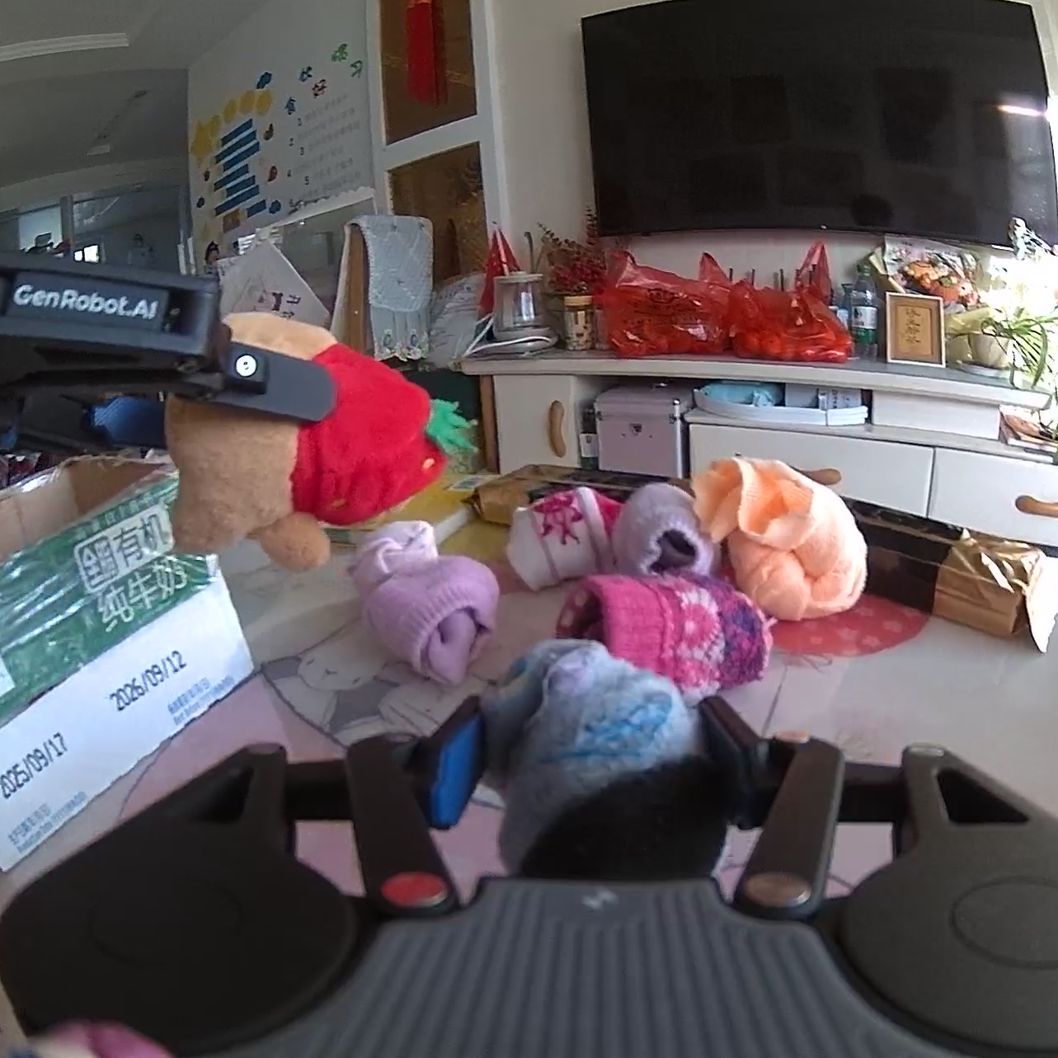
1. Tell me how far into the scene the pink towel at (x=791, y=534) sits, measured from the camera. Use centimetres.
About 30.5 cm.
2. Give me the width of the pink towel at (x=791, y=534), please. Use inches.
Something like 2.8 in.
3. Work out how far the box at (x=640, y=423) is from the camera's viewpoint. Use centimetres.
140.3 cm, roughly.
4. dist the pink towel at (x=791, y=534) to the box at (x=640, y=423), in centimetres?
It comes to 114.2 cm.
